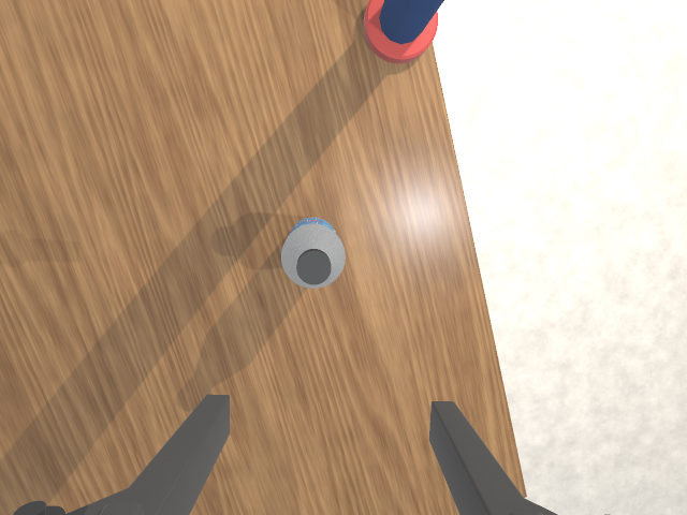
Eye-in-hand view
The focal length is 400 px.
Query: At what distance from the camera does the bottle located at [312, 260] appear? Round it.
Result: Approximately 0.34 m
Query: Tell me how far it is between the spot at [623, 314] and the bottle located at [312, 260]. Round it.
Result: Approximately 1.40 m
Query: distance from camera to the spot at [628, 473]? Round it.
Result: Approximately 1.44 m
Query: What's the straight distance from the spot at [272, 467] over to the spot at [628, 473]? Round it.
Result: Approximately 1.50 m
